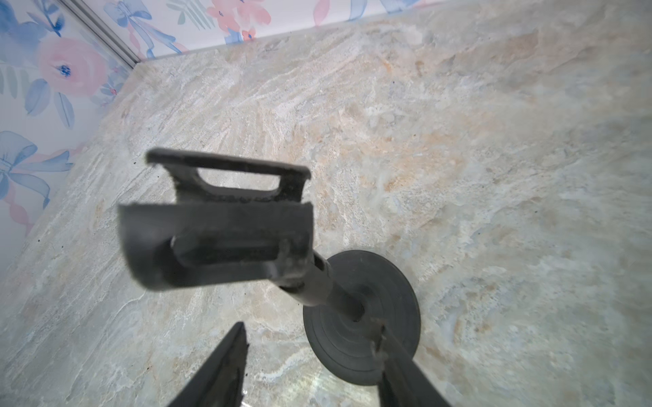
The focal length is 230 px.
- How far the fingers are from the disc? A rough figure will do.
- 16 cm
